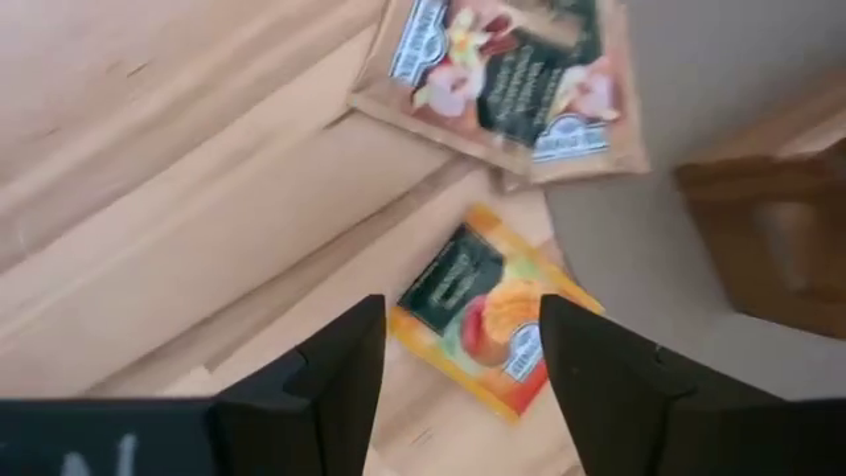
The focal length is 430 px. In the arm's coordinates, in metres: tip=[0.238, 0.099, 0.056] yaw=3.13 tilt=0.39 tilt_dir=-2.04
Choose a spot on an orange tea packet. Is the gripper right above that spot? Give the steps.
Orange tea packet: pixel (465, 315)
Going straight down, the gripper lands at: (422, 288)
Gap right in the picture ≈ 0.019 m
Gap up in the picture ≈ -0.012 m
Picture right, in the arm's axes = (cos(yaw), sin(yaw)) = (cos(3.13), sin(3.13)) = (-1.000, 0.012)
Picture up, in the arm's axes = (-sin(yaw), cos(yaw)) = (-0.012, -1.000)
Move = gap right × picture right + gap up × picture up = 0.019 × (-1.000, 0.012) + (-0.012) × (-0.012, -1.000) = (-0.019, 0.012) m
Target = tip + move = (0.238, 0.099) + (-0.019, 0.012) = (0.219, 0.111) m
Distance to move = √((-0.019)² + 0.012²) = 0.022 m
Lined up (within 0.02 m)? 0.022 ≥ 0.02, so no
